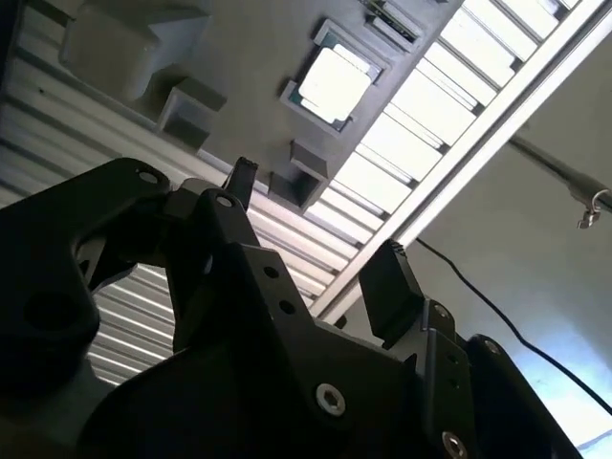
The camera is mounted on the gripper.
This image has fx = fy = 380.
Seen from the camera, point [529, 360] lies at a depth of 175 cm.
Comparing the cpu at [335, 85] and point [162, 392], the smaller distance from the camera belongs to point [162, 392].
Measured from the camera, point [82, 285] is 6 cm away.
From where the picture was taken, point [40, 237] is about 7 cm away.
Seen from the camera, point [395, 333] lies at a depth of 13 cm.
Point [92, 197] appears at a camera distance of 8 cm.
